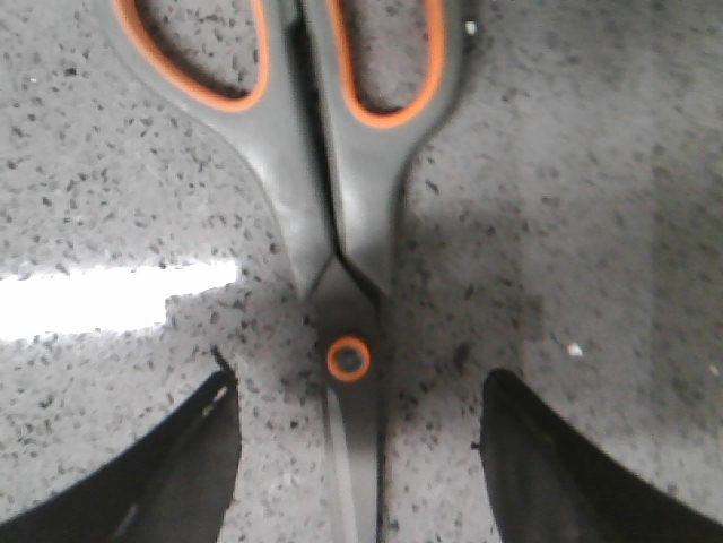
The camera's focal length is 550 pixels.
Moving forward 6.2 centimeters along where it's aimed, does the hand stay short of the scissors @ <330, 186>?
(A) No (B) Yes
A
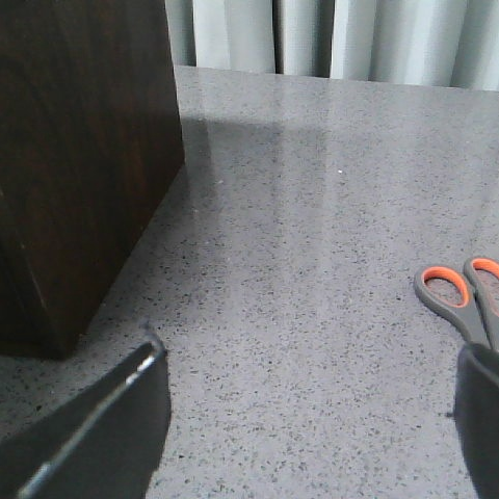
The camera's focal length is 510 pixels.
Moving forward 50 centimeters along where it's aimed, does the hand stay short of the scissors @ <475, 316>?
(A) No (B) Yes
A
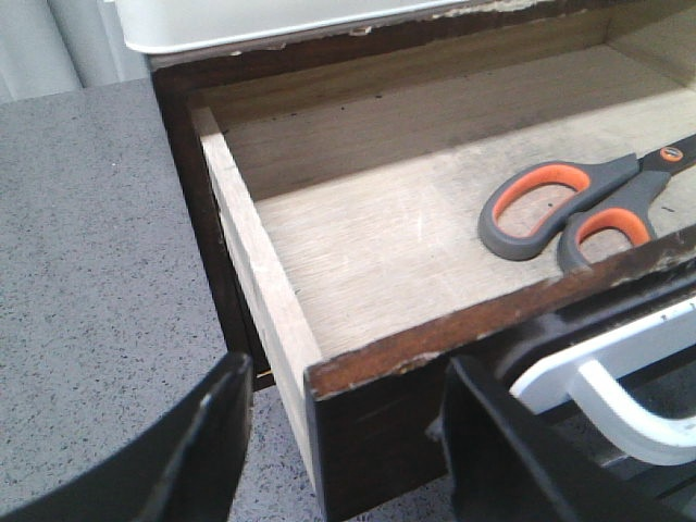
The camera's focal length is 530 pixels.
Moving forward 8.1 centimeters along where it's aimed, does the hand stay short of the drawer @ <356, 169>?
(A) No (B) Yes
B
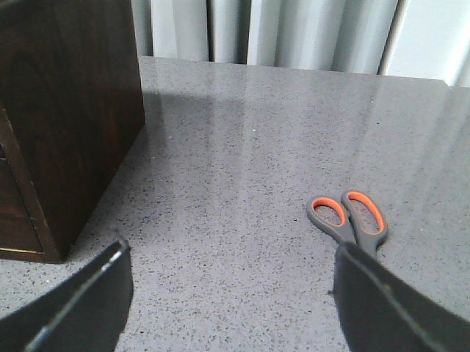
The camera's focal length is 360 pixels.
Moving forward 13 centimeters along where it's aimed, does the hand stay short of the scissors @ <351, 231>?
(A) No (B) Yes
B
